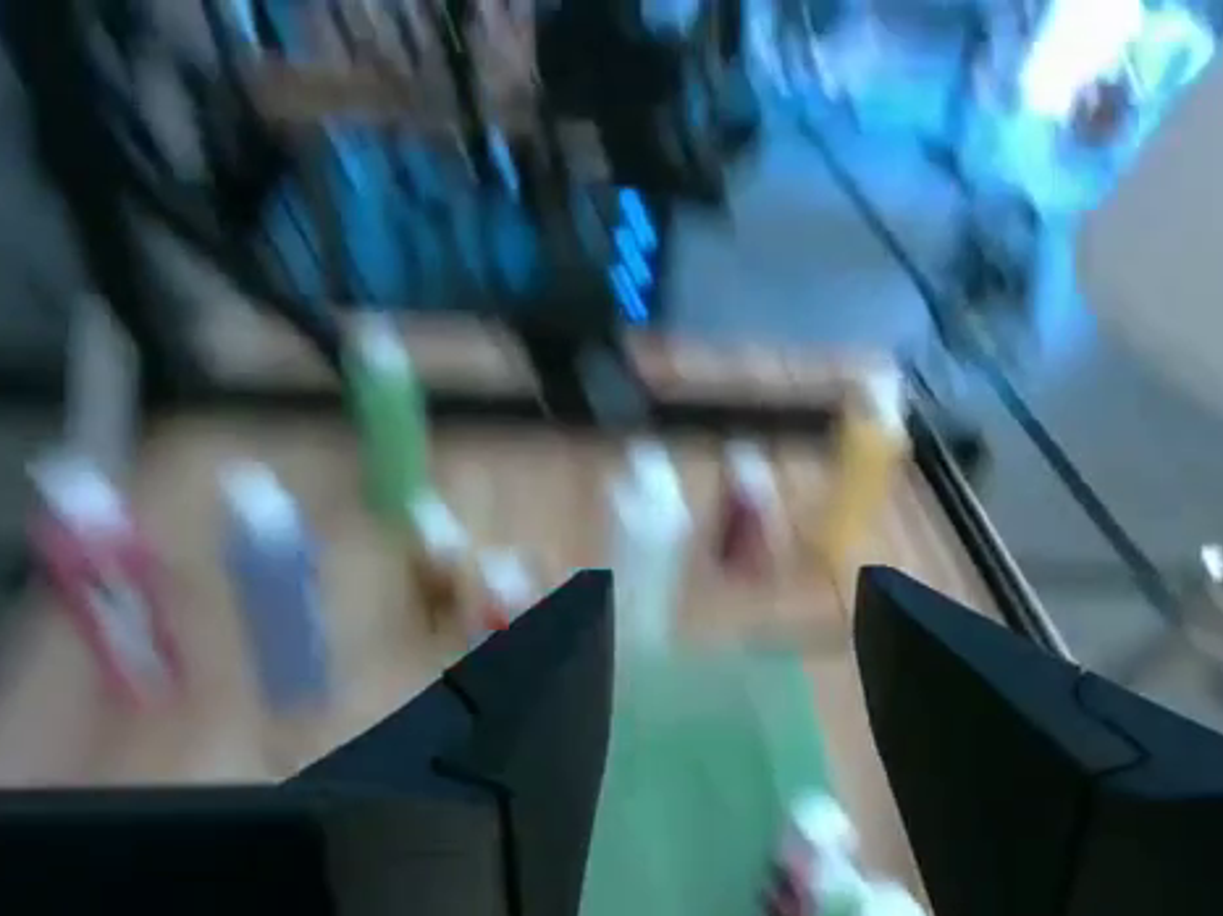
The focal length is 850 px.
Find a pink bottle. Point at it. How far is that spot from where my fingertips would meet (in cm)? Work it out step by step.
Where the fingertips would meet: pixel (754, 611), depth ~ 10.9 cm
Pink bottle: pixel (95, 562), depth ~ 46.0 cm
Ahead = object depth - fingertip depth = 46.0 - 10.9 = 35.1 cm
Right of the fingertips ~ -32.6 cm
Down from the fingertips ~ 3.4 cm
Distance = sqrt(ahead**2 + right**2 + down**2) = sqrt(35.1**2 + (-32.6)**2 + 3.4**2) = 48.0 cm
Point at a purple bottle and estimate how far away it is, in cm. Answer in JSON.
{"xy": [271, 547], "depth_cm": 46.9}
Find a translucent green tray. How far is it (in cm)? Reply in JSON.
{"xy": [715, 749], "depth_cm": 57.1}
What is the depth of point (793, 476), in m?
0.826
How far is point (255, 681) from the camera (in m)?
0.545
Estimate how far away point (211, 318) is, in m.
0.876
